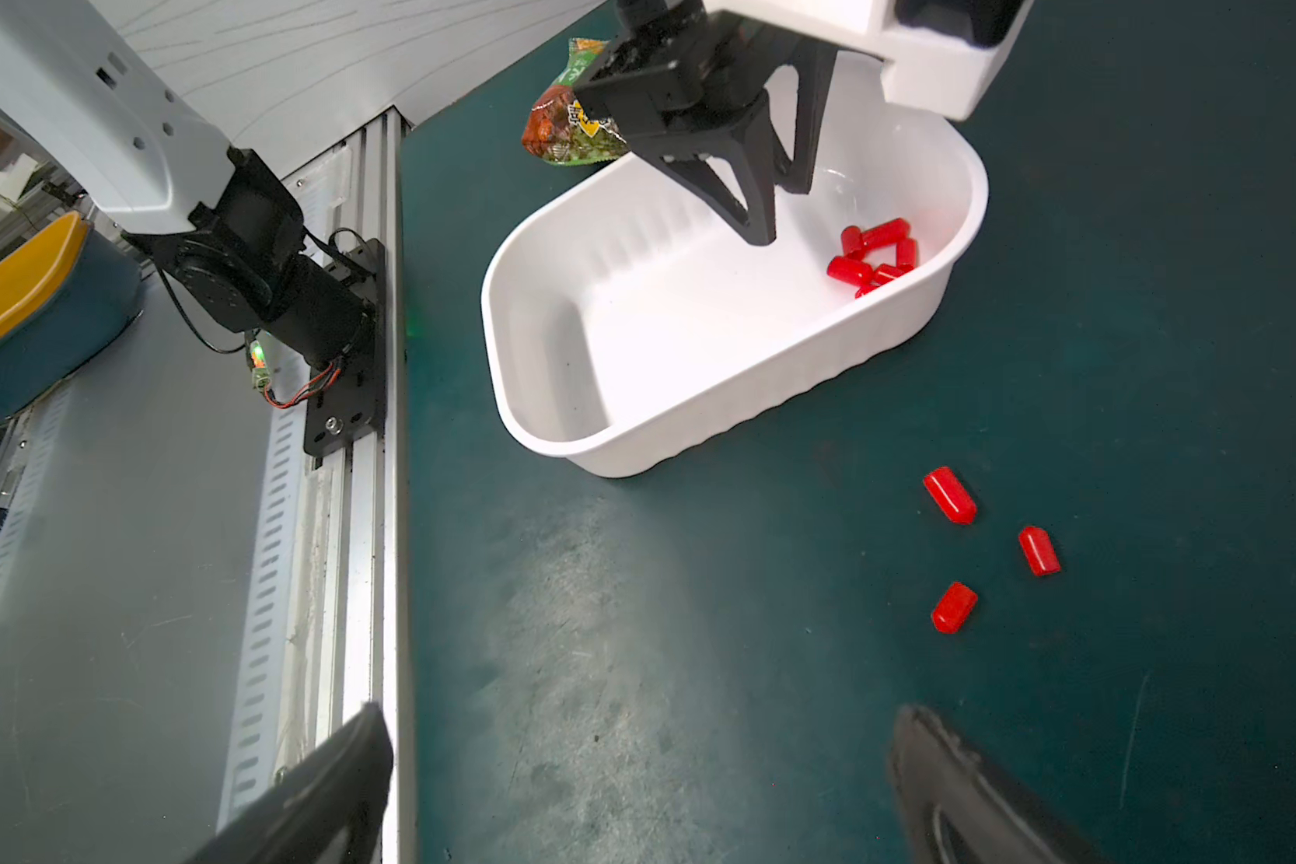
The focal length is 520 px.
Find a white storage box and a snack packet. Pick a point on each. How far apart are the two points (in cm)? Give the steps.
White storage box: pixel (657, 330), depth ≈ 34.6 cm
Snack packet: pixel (569, 138), depth ≈ 40.8 cm
Offset across the image ≈ 16.6 cm
Depth offset = 40.8 - 34.6 = 6.2 cm
Distance = √(offset across the image² + depth offset²) = √(16.6² + 6.2²) = 17.7 cm
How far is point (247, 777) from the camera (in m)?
0.321
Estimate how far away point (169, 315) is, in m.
0.625
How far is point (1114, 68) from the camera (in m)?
0.305
